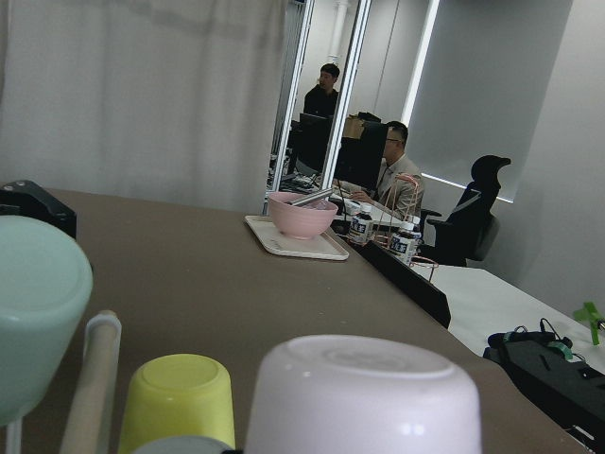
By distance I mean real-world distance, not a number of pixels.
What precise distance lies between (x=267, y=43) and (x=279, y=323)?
1500 millimetres

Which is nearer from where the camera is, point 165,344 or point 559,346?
point 165,344

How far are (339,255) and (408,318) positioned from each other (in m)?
0.301

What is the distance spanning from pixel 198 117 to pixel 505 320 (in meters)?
1.376

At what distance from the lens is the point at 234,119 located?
74.13 inches

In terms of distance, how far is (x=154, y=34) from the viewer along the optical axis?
171.6cm

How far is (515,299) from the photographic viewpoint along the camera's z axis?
1.406 m

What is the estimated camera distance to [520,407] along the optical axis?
1.934 ft

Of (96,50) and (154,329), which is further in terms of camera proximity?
(96,50)

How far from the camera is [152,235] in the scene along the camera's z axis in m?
0.986

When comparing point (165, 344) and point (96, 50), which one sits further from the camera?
point (96, 50)

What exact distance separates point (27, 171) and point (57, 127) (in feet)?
0.668

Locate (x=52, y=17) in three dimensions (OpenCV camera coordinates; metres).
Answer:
(-0.923, -0.765, 1.598)

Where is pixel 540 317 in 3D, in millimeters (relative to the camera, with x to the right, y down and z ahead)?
(691, 268, 1276)

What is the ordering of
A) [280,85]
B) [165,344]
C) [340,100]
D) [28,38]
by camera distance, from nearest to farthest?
[165,344] → [340,100] → [28,38] → [280,85]

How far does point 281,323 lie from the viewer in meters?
0.696

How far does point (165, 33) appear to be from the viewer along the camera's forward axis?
5.675ft

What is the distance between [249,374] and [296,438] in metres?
0.477

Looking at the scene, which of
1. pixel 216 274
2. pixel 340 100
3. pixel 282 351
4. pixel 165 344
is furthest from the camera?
pixel 340 100

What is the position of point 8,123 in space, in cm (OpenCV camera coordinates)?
(-109.5, -37.8, 161.2)

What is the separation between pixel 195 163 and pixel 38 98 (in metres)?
0.616

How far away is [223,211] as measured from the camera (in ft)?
4.381

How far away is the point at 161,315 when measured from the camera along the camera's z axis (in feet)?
2.110
